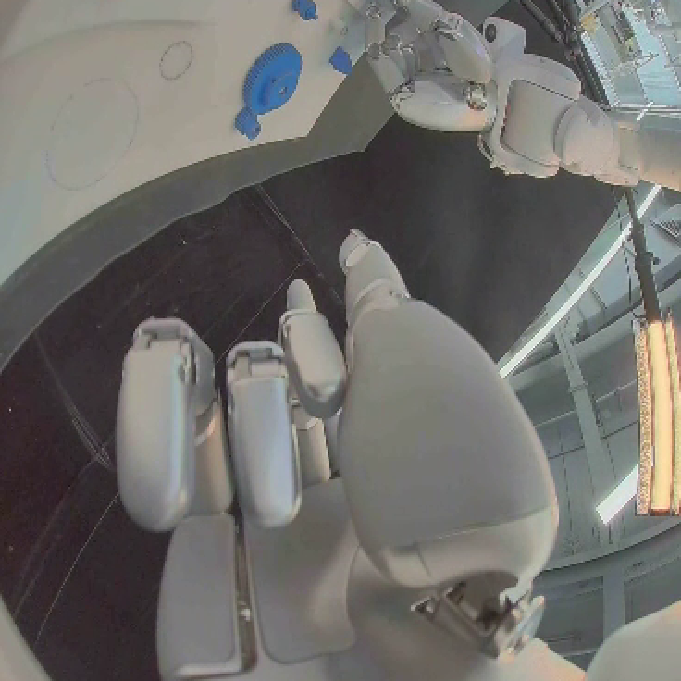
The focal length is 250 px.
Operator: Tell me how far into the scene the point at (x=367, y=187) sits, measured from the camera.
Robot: 881 millimetres
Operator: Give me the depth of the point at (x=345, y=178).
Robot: 867 millimetres
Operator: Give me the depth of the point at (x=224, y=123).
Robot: 194 millimetres
